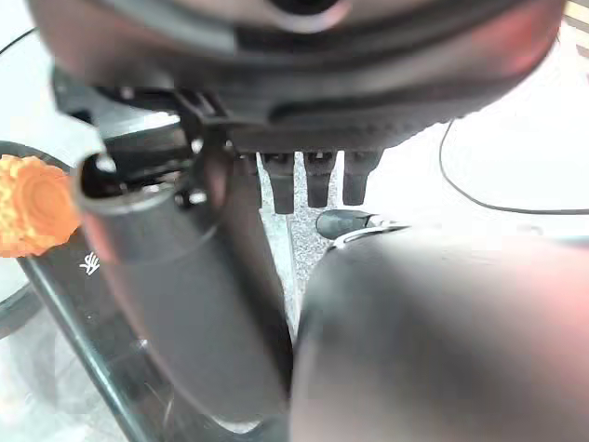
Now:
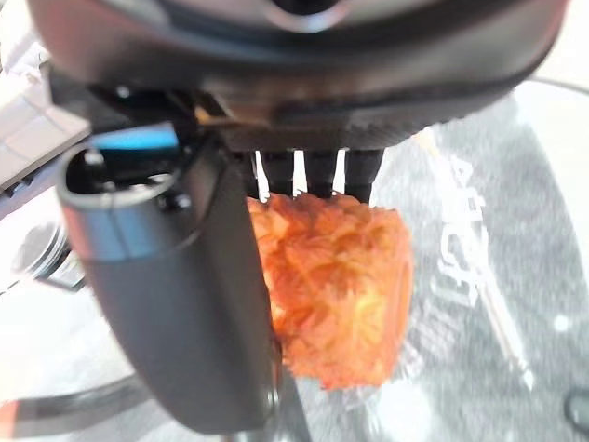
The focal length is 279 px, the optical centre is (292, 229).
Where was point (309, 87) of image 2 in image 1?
on the gripper
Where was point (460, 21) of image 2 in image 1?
on the gripper
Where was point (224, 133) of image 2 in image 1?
on the gripper
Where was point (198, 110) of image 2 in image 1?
on the gripper
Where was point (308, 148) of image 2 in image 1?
on the gripper
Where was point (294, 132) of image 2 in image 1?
on the gripper
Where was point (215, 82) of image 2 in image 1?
on the gripper
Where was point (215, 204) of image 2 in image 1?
on the gripper
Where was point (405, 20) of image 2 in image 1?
on the gripper
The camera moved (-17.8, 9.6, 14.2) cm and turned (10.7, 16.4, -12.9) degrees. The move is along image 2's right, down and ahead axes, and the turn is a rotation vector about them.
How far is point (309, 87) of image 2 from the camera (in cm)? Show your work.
Same point in image 1: it moves with the camera, so can't triangulate
Estimated depth ≈ 4.6 cm
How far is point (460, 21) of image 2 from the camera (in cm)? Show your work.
Same point in image 1: it moves with the camera, so can't triangulate
Estimated depth ≈ 3.7 cm
